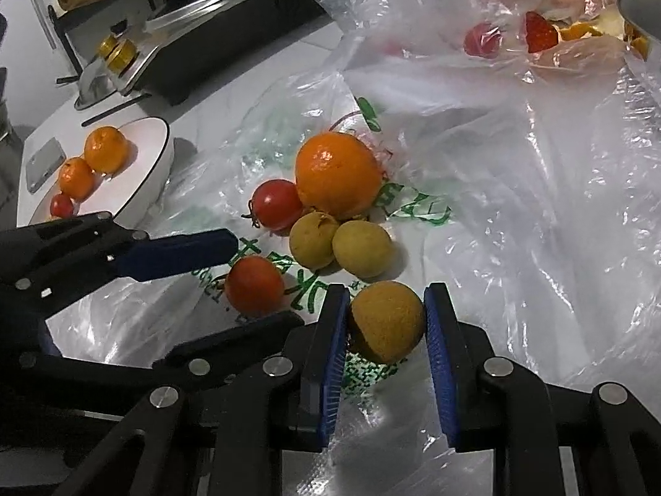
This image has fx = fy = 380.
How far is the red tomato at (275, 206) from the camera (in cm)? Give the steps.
True size ~ 2.7 cm
Opposite edges: (267, 181), (283, 230)
Size in the image = sqrt((283 - 267)**2 + (230 - 181)**2) = 52 px
Distance = focal length * true size / size in the image = 380 * 2.7 / 52 = 19.7 cm
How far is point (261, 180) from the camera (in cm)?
23.6
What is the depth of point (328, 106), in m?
0.22
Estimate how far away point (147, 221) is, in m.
0.23
